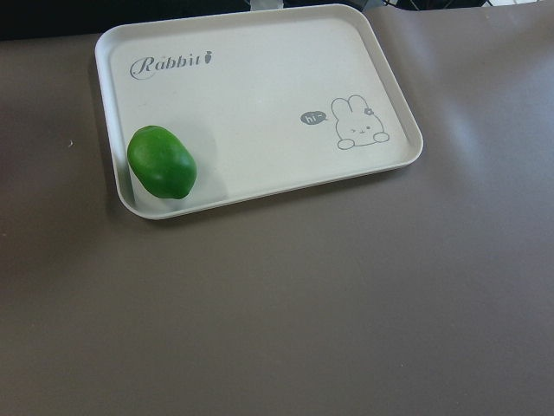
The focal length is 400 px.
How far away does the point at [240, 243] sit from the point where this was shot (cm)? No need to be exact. ~36cm
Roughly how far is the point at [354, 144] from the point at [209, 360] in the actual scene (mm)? ~252mm
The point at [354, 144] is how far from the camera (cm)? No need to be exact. ~42cm
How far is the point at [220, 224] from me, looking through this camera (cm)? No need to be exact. ~37cm
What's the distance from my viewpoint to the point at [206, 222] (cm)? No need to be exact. ~37cm
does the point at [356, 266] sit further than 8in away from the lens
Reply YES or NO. YES
